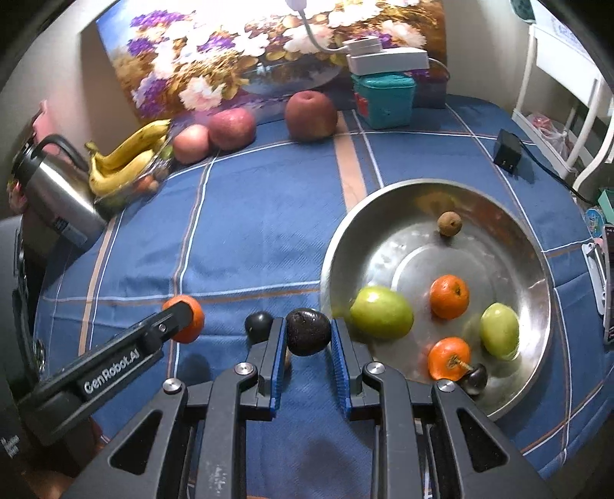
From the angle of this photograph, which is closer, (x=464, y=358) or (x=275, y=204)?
(x=464, y=358)

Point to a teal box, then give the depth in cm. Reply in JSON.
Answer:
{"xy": [384, 99], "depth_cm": 25.7}

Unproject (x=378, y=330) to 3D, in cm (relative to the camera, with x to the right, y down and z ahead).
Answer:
(5.4, 4.9, 16.4)

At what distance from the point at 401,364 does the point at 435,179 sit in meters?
0.184

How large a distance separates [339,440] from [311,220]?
21.3 cm

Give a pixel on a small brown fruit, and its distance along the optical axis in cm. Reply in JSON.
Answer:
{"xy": [449, 223], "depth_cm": 19.7}

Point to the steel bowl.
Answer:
(510, 230)

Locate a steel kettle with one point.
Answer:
(53,192)

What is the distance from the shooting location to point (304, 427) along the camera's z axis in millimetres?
162

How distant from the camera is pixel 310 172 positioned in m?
0.279

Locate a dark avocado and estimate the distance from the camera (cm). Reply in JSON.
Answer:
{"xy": [308, 332], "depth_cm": 11.7}

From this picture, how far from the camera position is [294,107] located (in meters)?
0.269

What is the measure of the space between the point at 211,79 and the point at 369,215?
35.3 cm

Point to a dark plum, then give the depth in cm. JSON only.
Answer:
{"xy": [474, 378], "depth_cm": 13.6}

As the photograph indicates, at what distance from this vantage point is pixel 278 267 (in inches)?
9.08

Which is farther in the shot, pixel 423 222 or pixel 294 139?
pixel 294 139

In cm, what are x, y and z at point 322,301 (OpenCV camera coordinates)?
(1.3, 2.9, 17.7)

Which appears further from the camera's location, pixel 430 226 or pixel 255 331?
pixel 430 226

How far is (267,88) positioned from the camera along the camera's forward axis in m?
0.310

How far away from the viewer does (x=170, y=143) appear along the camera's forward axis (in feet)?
1.091

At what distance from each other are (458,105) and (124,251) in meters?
0.669

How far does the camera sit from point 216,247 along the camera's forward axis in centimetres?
25.8

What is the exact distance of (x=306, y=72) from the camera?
289 millimetres
